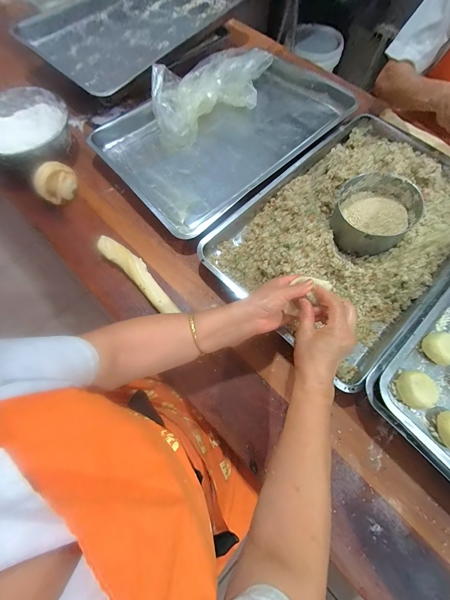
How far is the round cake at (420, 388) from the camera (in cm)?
39.1
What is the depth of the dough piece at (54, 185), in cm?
57.3
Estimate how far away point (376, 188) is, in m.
0.440
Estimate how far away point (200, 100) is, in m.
0.630
